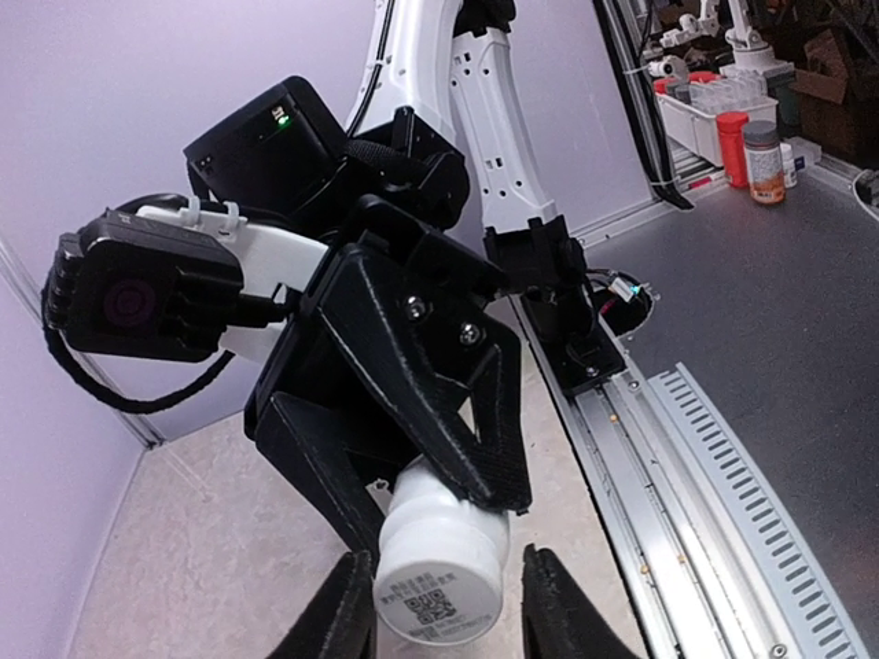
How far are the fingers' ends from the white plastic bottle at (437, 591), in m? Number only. 0.012
